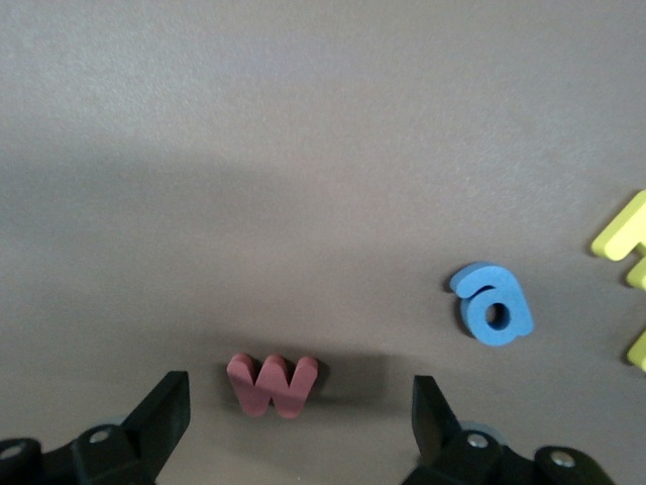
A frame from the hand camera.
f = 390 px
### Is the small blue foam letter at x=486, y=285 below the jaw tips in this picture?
No

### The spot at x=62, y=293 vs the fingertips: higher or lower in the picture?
Higher

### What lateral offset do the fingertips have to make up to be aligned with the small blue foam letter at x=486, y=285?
Right 0.072 m

